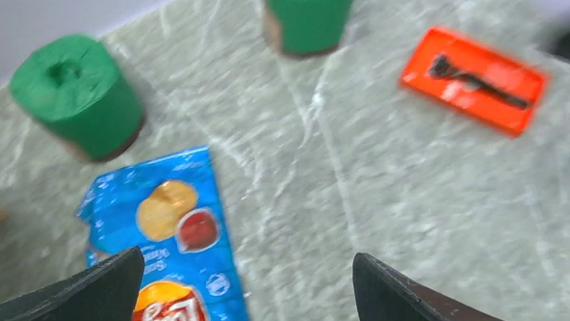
Which side of the green roll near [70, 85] would you tap to send it toward the middle of the picture, left or right? left
Would the green roll sit on the left once the photo is rotated through 180 degrees? no
